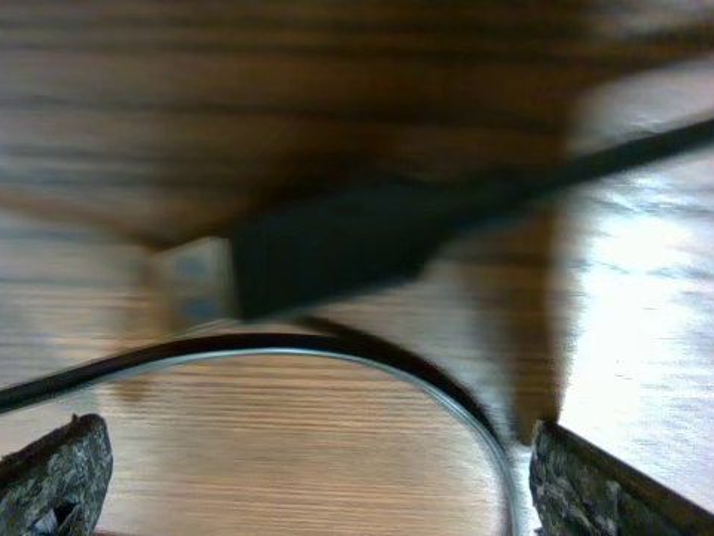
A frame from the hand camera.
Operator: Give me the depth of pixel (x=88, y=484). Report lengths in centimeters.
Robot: 8.4 cm
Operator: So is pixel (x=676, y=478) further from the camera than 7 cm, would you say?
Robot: Yes
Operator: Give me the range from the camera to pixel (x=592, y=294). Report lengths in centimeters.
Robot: 7.6 cm
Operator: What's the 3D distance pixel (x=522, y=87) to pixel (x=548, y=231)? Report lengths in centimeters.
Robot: 2.1 cm
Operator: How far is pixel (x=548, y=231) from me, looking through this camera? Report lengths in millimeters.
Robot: 69 mm
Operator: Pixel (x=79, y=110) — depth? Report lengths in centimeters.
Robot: 5.8 cm
